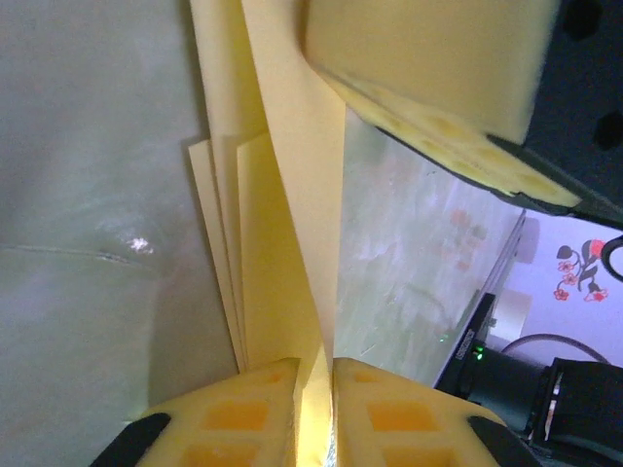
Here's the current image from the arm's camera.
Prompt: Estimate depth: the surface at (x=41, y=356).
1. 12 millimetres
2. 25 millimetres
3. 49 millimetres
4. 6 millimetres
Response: 3.

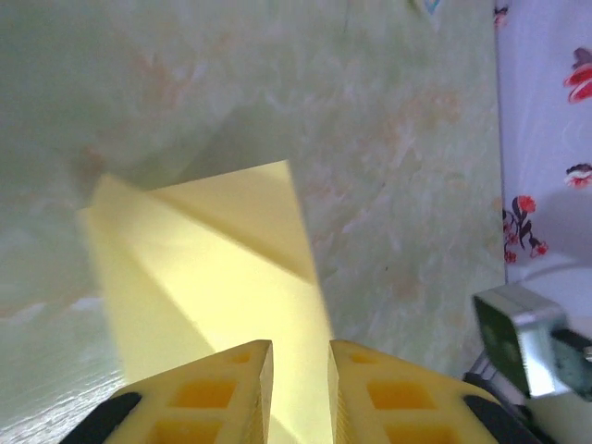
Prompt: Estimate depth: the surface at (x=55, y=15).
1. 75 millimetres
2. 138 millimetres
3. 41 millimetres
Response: 2.

